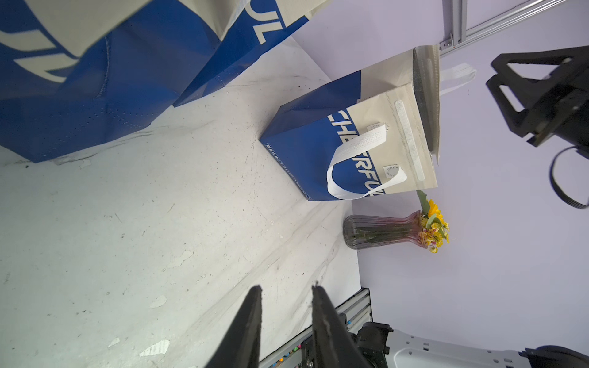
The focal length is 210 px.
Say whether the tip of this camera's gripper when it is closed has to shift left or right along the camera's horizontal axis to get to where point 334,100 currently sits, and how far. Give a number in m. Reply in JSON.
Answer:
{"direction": "right", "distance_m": 0.075}

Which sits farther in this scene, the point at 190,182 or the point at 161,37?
the point at 190,182

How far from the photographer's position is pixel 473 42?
25.03 inches

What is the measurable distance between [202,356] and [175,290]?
9.3cm

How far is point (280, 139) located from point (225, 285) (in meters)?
0.246

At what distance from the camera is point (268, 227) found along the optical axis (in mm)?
402

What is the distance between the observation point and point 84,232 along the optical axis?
8.04 inches

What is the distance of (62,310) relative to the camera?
186 mm

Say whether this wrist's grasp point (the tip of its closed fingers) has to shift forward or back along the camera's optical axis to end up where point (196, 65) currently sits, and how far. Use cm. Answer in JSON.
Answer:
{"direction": "forward", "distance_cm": 6.4}

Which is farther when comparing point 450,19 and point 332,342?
point 450,19

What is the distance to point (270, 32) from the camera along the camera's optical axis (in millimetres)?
209

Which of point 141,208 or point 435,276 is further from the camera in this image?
point 435,276

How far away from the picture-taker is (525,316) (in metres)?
0.515

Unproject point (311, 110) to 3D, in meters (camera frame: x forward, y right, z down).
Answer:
(0.366, 0.038, -0.117)

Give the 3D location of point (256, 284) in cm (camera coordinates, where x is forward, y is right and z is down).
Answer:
(35.9, -5.7, 16.7)

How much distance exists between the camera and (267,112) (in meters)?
0.455

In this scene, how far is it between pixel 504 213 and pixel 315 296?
2.417ft

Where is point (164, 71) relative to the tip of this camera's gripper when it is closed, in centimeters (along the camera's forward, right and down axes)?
(7.0, -10.0, -13.3)

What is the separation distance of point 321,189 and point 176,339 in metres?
0.335

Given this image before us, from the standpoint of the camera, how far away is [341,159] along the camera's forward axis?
1.114 feet

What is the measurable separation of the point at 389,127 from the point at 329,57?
51.0 centimetres

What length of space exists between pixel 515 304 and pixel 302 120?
70.3 cm

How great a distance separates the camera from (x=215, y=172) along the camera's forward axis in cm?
33.1

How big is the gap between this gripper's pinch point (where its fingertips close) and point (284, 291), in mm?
350

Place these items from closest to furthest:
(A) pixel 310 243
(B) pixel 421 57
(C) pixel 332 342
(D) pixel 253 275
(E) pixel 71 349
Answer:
(C) pixel 332 342
(E) pixel 71 349
(B) pixel 421 57
(D) pixel 253 275
(A) pixel 310 243

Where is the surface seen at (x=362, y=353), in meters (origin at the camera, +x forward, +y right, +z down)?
(0.377, 0.134, 0.295)

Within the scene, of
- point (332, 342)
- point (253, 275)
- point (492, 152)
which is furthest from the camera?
point (492, 152)
